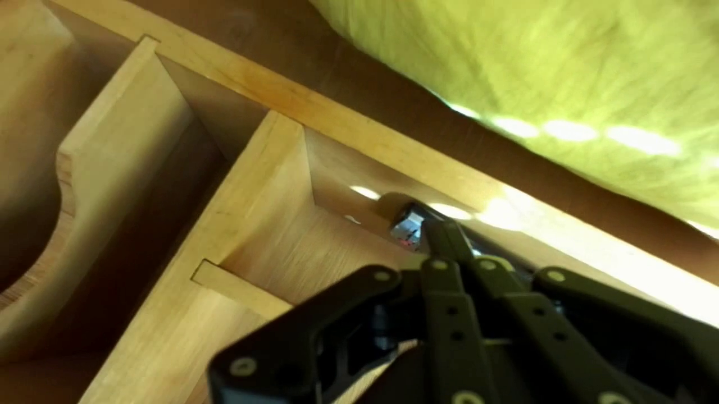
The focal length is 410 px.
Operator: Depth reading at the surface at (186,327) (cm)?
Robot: The distance between the lens and the surface at (186,327) is 17.3 centimetres.
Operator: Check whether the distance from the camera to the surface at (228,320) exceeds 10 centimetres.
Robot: yep
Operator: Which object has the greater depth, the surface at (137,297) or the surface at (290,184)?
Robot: Comparing how far the surface at (137,297) and the surface at (290,184) are from the camera, the farther is the surface at (137,297).
